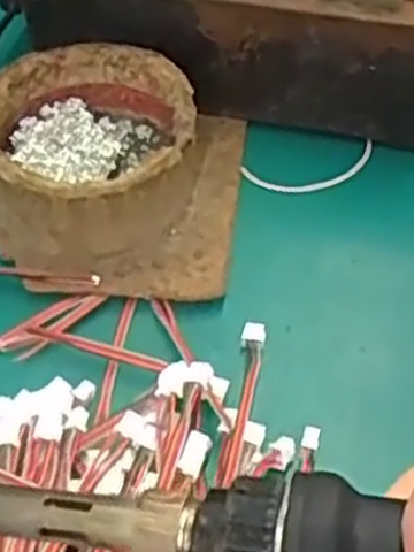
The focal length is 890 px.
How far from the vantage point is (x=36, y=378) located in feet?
1.037

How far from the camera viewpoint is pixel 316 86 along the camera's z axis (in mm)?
360

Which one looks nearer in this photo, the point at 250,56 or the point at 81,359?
the point at 81,359

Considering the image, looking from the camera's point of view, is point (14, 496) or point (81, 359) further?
point (81, 359)

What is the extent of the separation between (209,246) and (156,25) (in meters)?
0.093

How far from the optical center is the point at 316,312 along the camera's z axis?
0.336 meters

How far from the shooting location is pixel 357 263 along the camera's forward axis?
0.348 meters

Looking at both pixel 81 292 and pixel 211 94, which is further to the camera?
pixel 211 94

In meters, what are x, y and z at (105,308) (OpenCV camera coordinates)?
(-0.037, 0.011, 0.330)

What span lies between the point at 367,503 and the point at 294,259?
19.8 cm

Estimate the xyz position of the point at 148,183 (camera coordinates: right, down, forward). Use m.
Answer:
(-0.021, -0.033, 0.320)

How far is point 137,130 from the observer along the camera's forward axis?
38.4 cm

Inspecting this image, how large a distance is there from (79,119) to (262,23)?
86 millimetres

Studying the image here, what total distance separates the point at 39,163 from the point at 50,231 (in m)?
0.043

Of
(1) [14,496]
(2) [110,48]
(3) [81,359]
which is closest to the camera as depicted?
(1) [14,496]

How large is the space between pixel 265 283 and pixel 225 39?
0.324 ft

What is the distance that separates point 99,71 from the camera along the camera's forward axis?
366 mm

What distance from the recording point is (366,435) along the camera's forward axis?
0.314 meters

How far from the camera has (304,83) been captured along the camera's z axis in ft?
1.183

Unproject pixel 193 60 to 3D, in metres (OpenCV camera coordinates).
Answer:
(-0.006, -0.089, 0.363)

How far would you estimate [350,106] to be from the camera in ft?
1.197

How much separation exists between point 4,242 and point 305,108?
135 mm

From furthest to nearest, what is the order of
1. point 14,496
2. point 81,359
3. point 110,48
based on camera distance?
1. point 110,48
2. point 81,359
3. point 14,496
